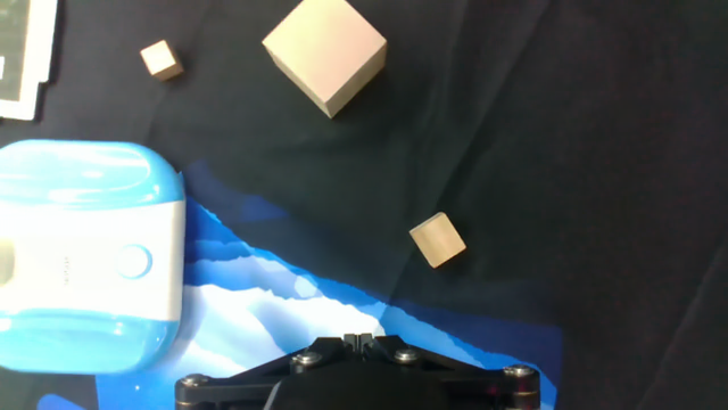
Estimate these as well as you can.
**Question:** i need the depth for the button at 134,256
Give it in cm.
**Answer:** 37.6 cm

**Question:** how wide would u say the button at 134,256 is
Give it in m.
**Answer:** 0.023 m

